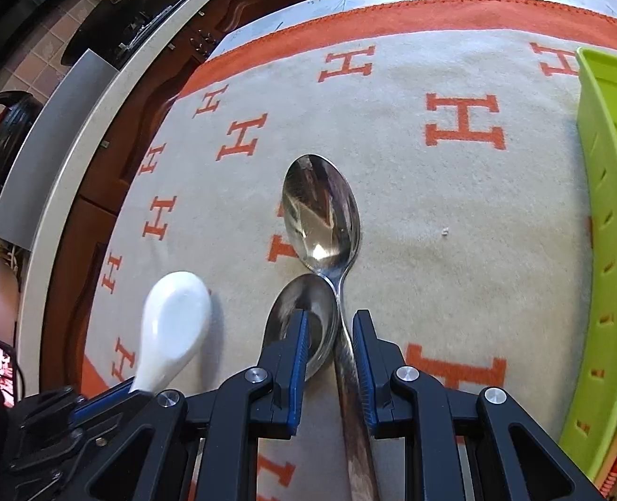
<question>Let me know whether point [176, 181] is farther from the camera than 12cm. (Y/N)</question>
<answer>Y.</answer>
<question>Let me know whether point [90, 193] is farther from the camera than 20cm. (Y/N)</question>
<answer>Y.</answer>
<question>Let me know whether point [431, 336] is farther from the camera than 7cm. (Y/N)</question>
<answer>Y.</answer>
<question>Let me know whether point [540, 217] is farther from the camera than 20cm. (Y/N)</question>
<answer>N.</answer>
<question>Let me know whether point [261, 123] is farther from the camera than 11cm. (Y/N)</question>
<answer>Y.</answer>
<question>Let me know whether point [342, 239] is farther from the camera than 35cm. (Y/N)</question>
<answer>N.</answer>
